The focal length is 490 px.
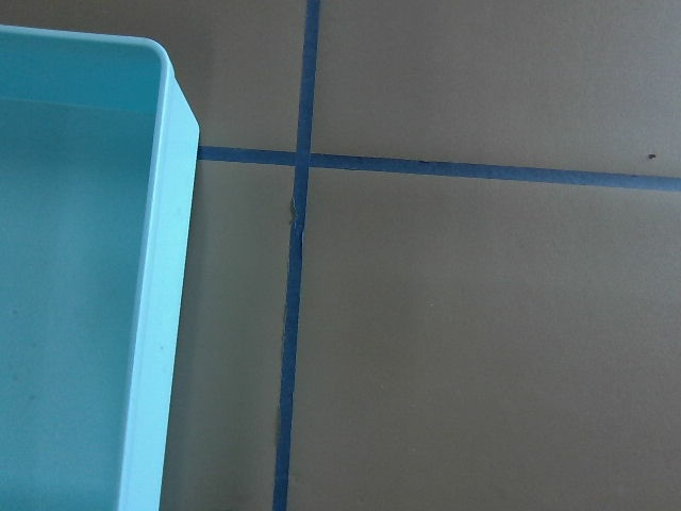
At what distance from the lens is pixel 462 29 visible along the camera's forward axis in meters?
0.372

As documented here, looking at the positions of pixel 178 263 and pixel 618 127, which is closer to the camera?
pixel 178 263

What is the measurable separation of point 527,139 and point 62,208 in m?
0.346

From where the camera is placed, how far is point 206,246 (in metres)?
0.360

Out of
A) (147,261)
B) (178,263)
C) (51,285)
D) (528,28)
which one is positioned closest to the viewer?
(147,261)

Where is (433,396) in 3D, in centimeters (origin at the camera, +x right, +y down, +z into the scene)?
(6.8, 10.5, 36.3)

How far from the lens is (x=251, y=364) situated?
35.9 centimetres

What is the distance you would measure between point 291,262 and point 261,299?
35 millimetres

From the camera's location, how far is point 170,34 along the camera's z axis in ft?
1.193

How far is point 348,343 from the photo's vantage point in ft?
1.188

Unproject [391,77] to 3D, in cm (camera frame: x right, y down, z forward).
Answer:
(3.7, -13.3, 36.9)

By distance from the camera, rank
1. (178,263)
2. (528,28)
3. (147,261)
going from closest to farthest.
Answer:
(147,261) → (178,263) → (528,28)

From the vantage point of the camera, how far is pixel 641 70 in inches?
14.83

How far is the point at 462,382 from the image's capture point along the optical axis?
1.195ft

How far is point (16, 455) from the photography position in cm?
34.6

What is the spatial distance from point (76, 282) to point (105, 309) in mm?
29

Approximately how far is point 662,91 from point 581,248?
138 mm

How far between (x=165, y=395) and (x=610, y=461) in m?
0.326

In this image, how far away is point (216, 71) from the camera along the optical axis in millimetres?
364

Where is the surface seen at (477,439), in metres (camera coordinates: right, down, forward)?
(0.100, 0.137, 0.363)

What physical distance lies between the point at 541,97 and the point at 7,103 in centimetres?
39.3

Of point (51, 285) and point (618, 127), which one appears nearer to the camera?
point (51, 285)

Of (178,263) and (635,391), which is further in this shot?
(635,391)
